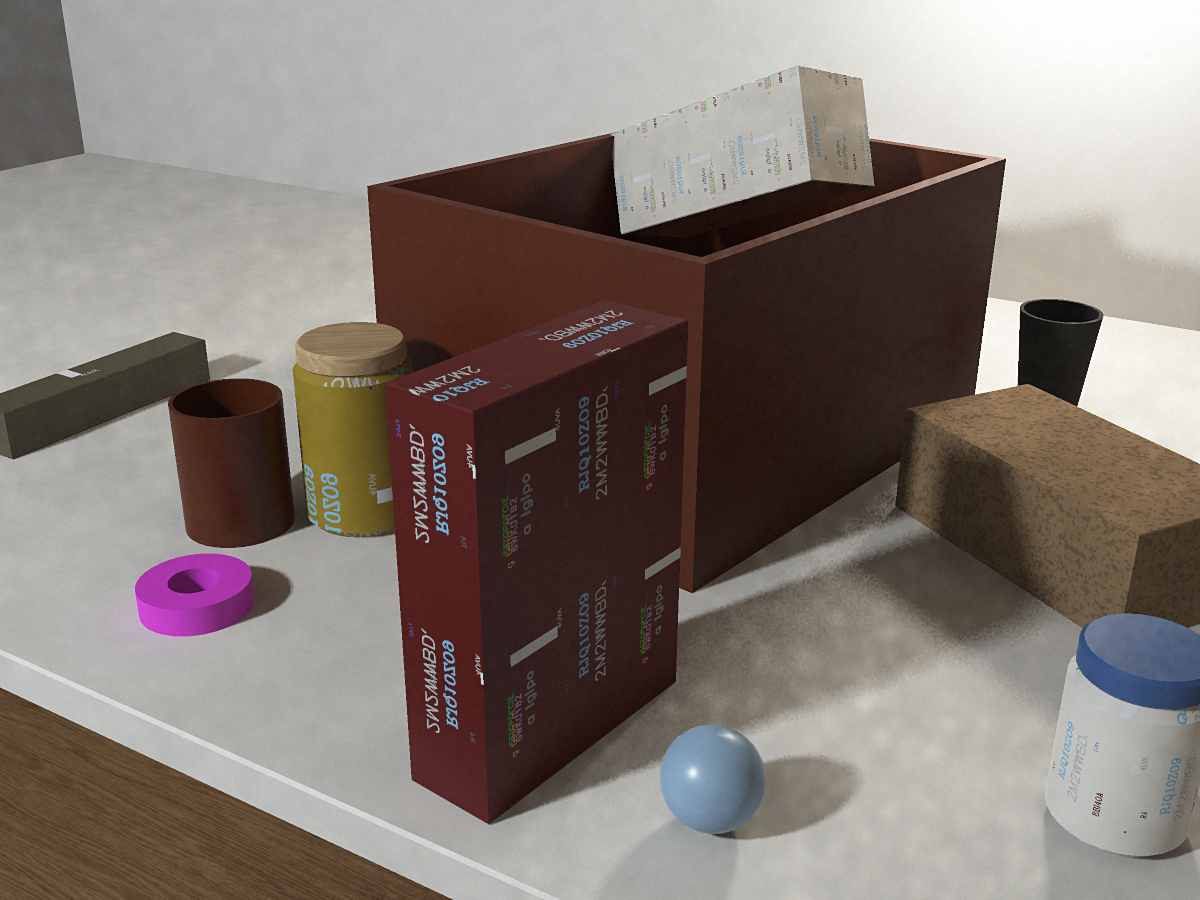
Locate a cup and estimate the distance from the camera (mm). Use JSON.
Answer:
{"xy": [1057, 345], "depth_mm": 1057}

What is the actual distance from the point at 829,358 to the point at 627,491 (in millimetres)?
293

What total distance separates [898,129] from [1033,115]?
0.471 ft

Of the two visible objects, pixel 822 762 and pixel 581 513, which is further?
pixel 822 762

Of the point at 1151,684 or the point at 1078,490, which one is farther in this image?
the point at 1078,490

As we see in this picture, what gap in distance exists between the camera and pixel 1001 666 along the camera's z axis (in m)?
0.770

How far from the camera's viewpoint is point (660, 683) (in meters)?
0.739

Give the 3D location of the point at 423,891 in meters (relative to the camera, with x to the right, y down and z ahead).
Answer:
(-0.246, 0.616, 1.818)

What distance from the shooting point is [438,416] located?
22.26 inches

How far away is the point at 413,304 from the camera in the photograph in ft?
3.085

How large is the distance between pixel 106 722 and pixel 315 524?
21.7cm

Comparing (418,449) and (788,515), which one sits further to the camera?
(788,515)

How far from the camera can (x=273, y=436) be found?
2.913 feet

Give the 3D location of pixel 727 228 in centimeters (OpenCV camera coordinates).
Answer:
(11.9, -20.7, 121.9)

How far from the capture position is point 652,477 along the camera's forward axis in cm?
67.5

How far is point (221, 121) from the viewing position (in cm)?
193.5

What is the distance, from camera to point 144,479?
99.7cm

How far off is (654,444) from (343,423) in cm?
28.5
